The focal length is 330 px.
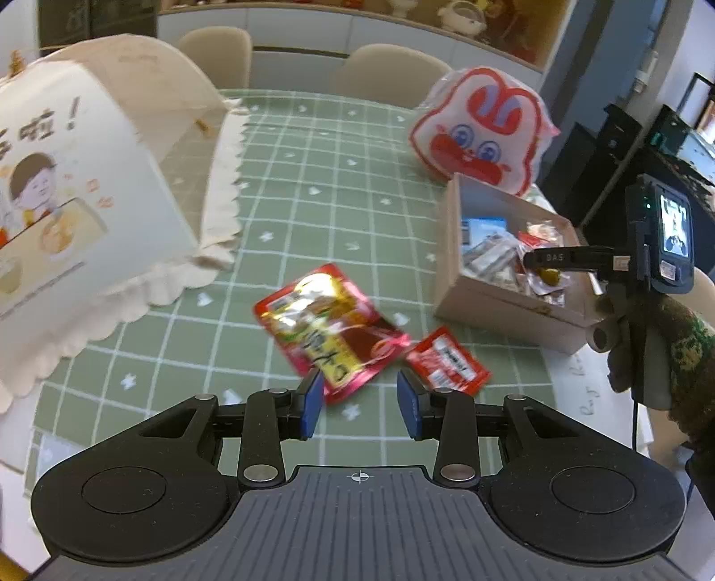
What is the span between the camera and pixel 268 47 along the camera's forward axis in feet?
3.427

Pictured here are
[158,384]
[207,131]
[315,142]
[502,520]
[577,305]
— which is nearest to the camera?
[502,520]

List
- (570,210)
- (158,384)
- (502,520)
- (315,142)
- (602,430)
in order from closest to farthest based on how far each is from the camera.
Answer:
(502,520), (158,384), (602,430), (315,142), (570,210)

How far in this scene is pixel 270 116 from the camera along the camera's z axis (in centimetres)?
57.2

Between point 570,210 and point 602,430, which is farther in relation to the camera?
point 570,210

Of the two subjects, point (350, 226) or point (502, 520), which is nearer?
point (502, 520)

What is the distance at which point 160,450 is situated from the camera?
2.40 inches

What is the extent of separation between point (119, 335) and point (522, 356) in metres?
0.422

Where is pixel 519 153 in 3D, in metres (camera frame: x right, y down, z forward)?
(0.245, -0.216, 0.433)

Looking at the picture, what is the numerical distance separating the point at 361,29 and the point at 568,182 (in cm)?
173.8

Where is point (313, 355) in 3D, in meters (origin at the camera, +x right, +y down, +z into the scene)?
(-0.038, 0.051, 0.284)

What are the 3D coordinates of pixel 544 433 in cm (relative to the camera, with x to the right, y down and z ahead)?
(5.1, 3.8, 7.6)

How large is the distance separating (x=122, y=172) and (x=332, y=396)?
0.948 ft

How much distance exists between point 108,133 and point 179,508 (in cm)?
33.7

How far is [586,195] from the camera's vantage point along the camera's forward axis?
6.299 feet

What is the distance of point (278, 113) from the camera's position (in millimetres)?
587

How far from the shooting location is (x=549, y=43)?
957 mm

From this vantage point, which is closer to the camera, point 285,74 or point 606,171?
point 285,74

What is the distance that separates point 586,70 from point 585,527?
337.1 centimetres

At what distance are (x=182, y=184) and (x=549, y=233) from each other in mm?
516

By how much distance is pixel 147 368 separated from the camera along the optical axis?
252mm

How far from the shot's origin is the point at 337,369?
27.9cm

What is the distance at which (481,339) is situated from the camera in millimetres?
344
